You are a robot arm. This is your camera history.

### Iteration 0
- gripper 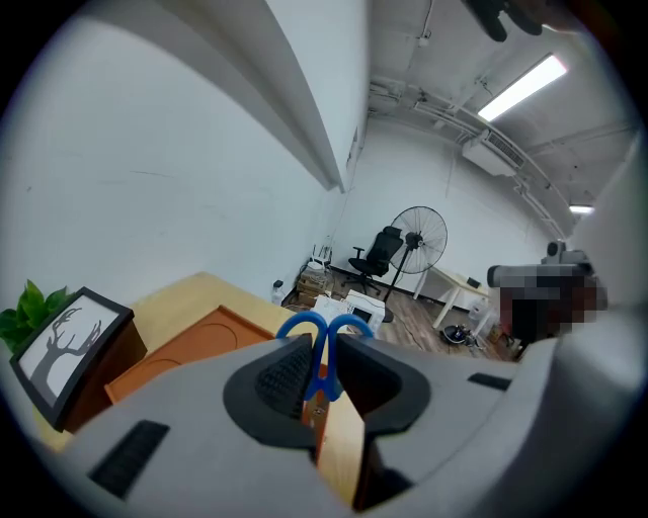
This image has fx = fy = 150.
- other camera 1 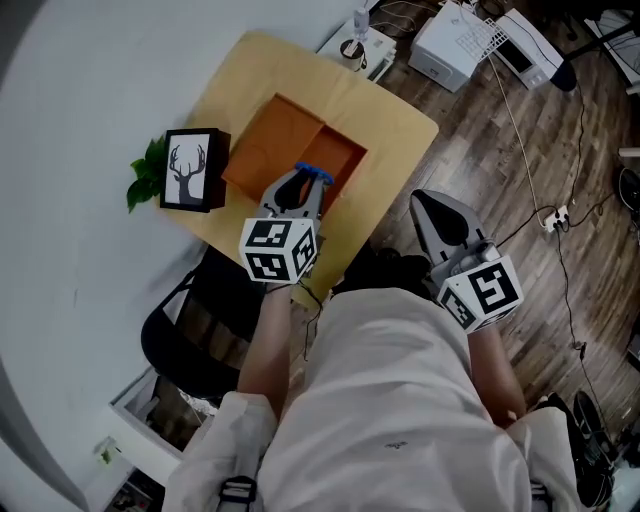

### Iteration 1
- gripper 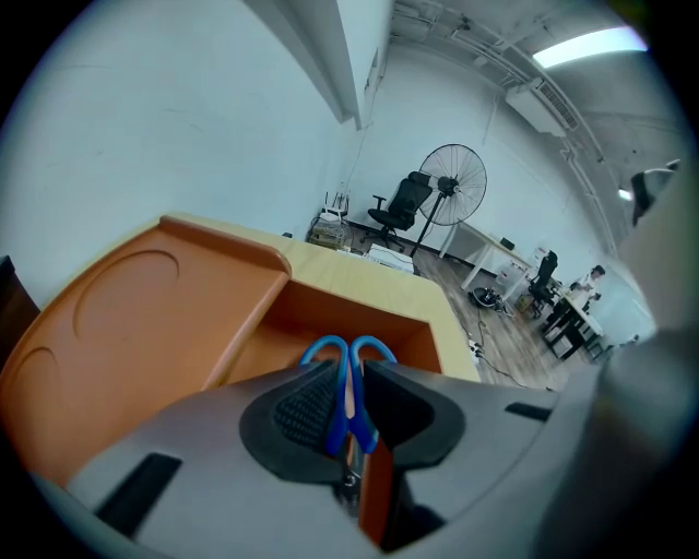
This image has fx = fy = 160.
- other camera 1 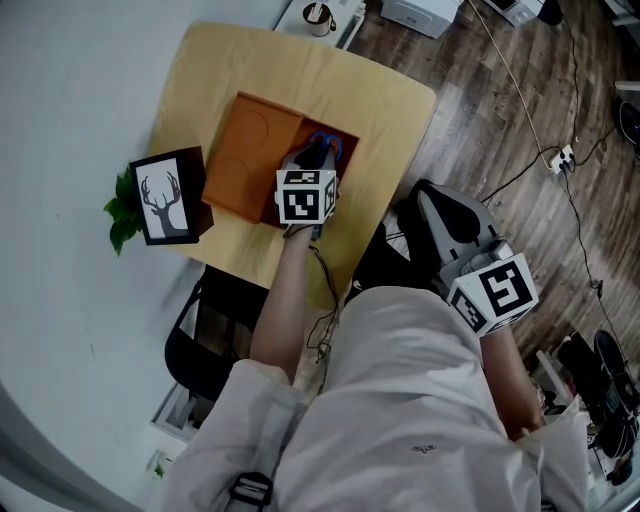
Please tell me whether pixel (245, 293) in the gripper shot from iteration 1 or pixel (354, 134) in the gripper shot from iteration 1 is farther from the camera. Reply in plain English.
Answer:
Pixel (354, 134) in the gripper shot from iteration 1 lies farther out.
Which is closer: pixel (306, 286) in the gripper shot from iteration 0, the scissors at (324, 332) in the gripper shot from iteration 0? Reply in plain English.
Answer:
That would be the scissors at (324, 332) in the gripper shot from iteration 0.
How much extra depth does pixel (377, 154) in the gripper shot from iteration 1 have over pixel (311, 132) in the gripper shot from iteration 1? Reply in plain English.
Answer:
Something like 127 centimetres.
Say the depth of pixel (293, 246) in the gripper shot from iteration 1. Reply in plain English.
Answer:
Somewhere near 27 centimetres.
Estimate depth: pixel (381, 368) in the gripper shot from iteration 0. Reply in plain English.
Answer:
Around 6 centimetres.
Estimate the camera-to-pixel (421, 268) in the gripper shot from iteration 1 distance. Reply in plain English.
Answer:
Somewhere near 232 centimetres.
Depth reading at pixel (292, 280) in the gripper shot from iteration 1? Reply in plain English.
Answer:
12 centimetres.
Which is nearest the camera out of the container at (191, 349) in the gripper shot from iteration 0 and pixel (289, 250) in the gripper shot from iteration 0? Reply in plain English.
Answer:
The container at (191, 349) in the gripper shot from iteration 0 sits closer.
